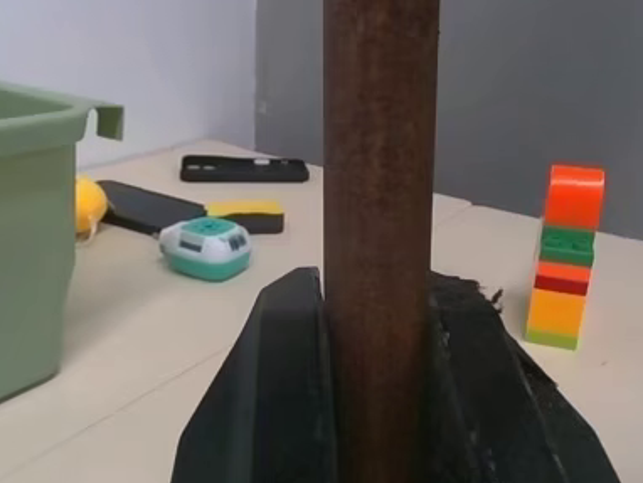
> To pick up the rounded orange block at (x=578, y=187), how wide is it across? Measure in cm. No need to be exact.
Probably around 3 cm.
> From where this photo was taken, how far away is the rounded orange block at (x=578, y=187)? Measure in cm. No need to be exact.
It's 39 cm away.
